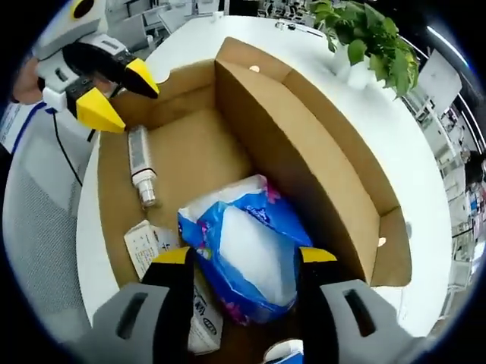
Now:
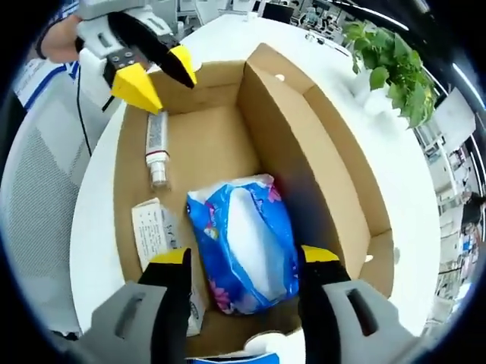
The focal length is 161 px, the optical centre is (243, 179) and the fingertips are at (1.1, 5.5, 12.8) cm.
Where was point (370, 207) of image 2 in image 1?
[375, 188]
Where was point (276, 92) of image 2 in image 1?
[252, 85]
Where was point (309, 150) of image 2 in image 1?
[298, 141]
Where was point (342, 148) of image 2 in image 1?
[334, 130]
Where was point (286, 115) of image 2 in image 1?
[267, 107]
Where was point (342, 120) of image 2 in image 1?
[328, 102]
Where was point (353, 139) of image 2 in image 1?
[343, 119]
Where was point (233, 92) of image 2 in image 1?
[209, 94]
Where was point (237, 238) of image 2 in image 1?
[237, 252]
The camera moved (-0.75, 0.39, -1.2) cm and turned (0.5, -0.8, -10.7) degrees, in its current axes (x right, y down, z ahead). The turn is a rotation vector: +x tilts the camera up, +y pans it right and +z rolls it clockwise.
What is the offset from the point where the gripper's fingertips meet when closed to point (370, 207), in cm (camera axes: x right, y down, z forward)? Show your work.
Same point in image 1: (375, 188)
Lens distortion: too large to triangulate
Depth: about 18.2 cm
Right of the camera: about 19.1 cm
Down from the camera: about 4.2 cm
Offset = (right, down, depth) - fingertips = (19.1, 4.2, 18.2) - (1.1, 5.5, 12.8) = (18.0, -1.3, 5.4) cm
Between the fingers? no
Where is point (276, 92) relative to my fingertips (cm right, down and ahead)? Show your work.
Same point in image 1: (252, 85)
Lens distortion: too large to triangulate
Depth: about 16.6 cm
Right of the camera: about 3.8 cm
Down from the camera: about -10.2 cm
Offset = (right, down, depth) - fingertips = (3.8, -10.2, 16.6) - (1.1, 5.5, 12.8) = (2.7, -15.7, 3.8) cm
Between the fingers? no
